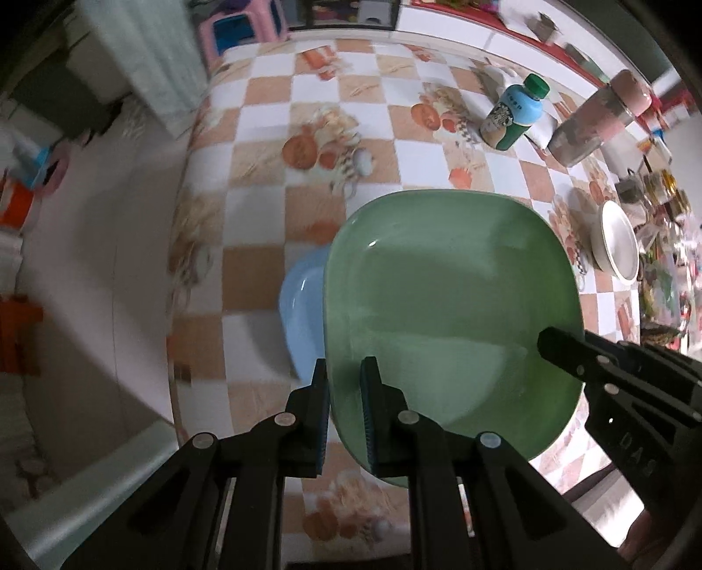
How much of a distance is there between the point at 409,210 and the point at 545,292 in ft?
0.32

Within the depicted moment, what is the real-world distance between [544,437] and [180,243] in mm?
340

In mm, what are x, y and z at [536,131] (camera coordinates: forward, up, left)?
(269, 252, -289)

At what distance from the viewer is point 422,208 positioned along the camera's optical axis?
124 millimetres

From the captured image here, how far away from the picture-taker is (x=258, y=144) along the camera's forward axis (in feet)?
0.84

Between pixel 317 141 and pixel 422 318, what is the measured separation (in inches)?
9.33

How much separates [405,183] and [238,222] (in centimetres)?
17.8

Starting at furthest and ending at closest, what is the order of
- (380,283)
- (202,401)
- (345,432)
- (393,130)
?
1. (393,130)
2. (202,401)
3. (380,283)
4. (345,432)

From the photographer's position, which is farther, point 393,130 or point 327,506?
point 393,130

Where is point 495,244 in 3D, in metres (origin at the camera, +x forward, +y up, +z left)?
(0.138, 0.032, -0.088)

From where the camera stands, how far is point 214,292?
0.777ft

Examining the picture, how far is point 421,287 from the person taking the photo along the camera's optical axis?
5.33 inches

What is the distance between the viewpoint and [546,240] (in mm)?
121

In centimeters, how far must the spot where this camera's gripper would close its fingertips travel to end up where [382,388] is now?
4.0

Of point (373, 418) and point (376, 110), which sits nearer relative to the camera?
point (373, 418)

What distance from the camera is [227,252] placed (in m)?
0.24

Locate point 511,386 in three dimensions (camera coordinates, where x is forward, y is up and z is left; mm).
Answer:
(134, -53, -101)

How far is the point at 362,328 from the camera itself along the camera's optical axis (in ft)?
0.42

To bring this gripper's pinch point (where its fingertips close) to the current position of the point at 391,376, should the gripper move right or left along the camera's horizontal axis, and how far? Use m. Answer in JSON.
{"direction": "right", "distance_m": 0.024}

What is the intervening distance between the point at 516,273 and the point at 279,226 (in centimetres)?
20.8

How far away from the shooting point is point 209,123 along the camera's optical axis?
0.25m

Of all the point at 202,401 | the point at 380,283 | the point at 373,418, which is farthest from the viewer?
the point at 202,401

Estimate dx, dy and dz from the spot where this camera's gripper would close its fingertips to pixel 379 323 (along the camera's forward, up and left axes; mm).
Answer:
(1, 23, -17)

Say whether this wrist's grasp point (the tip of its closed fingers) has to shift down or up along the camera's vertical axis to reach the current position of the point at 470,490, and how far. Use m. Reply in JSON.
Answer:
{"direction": "down", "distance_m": 0.020}

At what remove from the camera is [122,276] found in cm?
75.7

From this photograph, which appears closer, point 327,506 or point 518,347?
point 518,347

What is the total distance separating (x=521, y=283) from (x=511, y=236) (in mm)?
29
